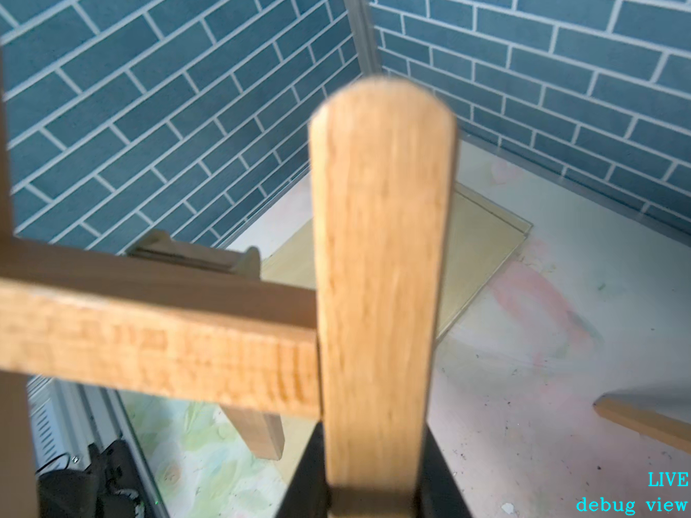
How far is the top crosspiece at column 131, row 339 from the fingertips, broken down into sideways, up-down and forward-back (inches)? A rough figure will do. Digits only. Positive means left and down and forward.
[+2, -2, +0]
